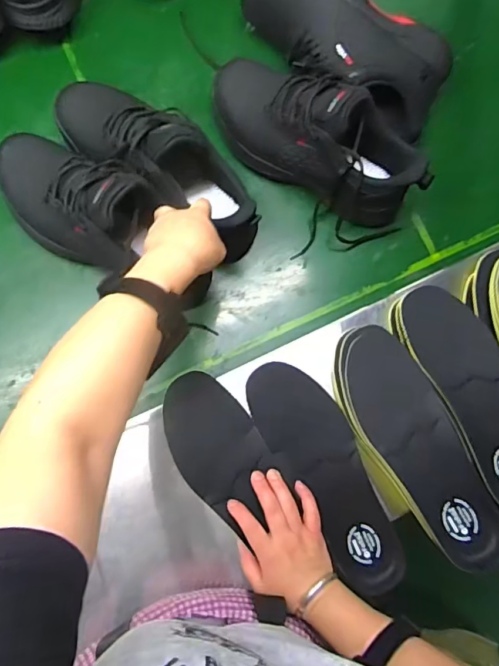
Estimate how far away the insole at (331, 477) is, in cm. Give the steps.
Edge pixels: (268, 363), (393, 588)
Real size across the view ≈ 29.1 cm
Size in pixels = sqrt((393 - 268)^2 + (588 - 363)^2) = 257 px
Focal length ≈ 470 px
Depth = focal length * real size / size in pixels = 470 * 29.1 / 257 = 53.2 cm
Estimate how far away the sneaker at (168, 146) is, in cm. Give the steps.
Edge pixels: (62, 89), (256, 234)
Real size across the view ≈ 28.0 cm
Size in pixels = sqrt((256 - 62)^2 + (234 - 89)^2) = 242 px
Depth = focal length * real size / size in pixels = 470 * 28.0 / 242 = 54.4 cm
